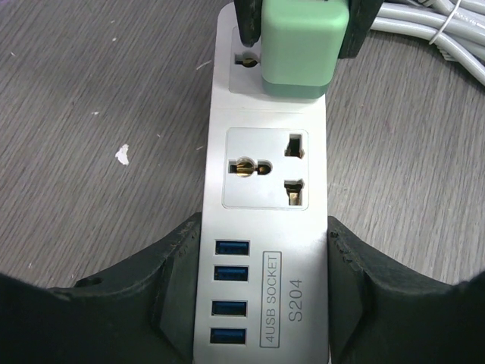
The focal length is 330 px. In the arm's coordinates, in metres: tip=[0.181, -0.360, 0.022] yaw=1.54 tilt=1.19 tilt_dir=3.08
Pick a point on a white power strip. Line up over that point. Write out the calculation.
White power strip: pixel (261, 295)
Spot straight below the gripper: (261, 223)
Gap right in the image ≈ -0.002 m
Gap up in the image ≈ -0.031 m
Image right, in the arm's axes = (cos(yaw), sin(yaw)) = (cos(1.54), sin(1.54)) = (0.031, 1.000)
Image up, in the arm's axes = (-sin(yaw), cos(yaw)) = (-1.000, 0.031)
Move = gap right · image right + gap up · image up = -0.002 · (0.031, 1.000) + (-0.031) · (-1.000, 0.031) = (0.031, -0.003) m
Target = tip + move = (0.181, -0.360) + (0.031, -0.003) = (0.212, -0.363) m
Distance to move = √(0.031² + (-0.003)²) = 0.031 m
Lined up already (within 0.02 m)? 0.031 ≥ 0.02, so no
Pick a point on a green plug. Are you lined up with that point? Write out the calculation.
Green plug: pixel (304, 24)
Spot straight below the gripper: (261, 223)
Gap right in the image ≈ 0.007 m
Gap up in the image ≈ 0.043 m
Image right, in the arm's axes = (cos(yaw), sin(yaw)) = (cos(1.54), sin(1.54)) = (0.031, 1.000)
Image up, in the arm's axes = (-sin(yaw), cos(yaw)) = (-1.000, 0.031)
Move = gap right · image right + gap up · image up = 0.007 · (0.031, 1.000) + 0.043 · (-1.000, 0.031) = (-0.043, 0.008) m
Target = tip + move = (0.181, -0.360) + (-0.043, 0.008) = (0.138, -0.352) m
Distance to move = √((-0.043)² + 0.008²) = 0.044 m
Lined up (within 0.02 m)? 0.044 ≥ 0.02, so no
